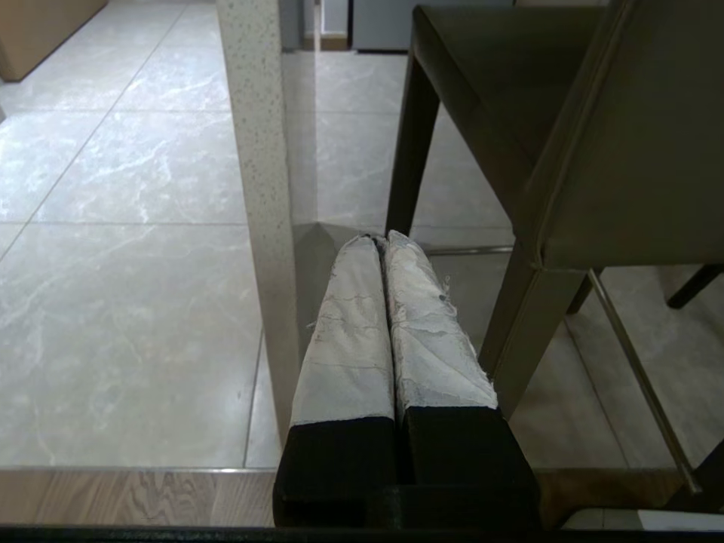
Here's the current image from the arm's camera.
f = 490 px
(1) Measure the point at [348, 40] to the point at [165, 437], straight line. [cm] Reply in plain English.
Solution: The direct distance between the point at [348, 40] and the point at [165, 437] works out to 173.3cm.
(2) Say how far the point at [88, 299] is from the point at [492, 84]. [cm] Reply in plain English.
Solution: The distance separating the point at [88, 299] and the point at [492, 84] is roughly 89.5cm.
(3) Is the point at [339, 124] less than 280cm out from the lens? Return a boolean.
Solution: True
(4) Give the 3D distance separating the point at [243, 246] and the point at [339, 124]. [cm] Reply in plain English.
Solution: The segment joining the point at [243, 246] and the point at [339, 124] has a length of 62.5cm.
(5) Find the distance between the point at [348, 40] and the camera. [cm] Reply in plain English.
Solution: The estimated depth of the point at [348, 40] from the camera is 198.3cm.
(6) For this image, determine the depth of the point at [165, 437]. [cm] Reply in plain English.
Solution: In camera coordinates, the point at [165, 437] has a depth of 77.0cm.
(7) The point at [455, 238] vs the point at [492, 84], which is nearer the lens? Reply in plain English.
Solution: Of the point at [492, 84] and the point at [455, 238], the one nearer the lens is the point at [492, 84].
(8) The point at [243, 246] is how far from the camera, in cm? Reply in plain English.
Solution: The point at [243, 246] is at a depth of 112.4cm.
